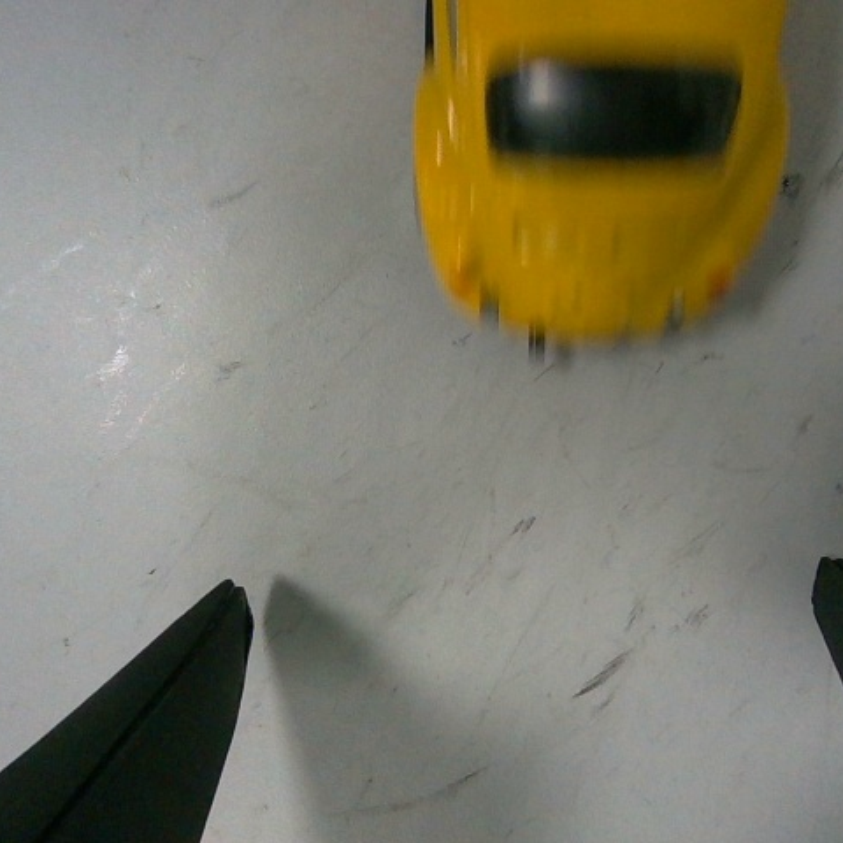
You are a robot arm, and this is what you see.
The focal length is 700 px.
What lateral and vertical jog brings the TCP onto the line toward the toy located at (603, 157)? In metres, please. 0.009 to the right, then 0.058 up
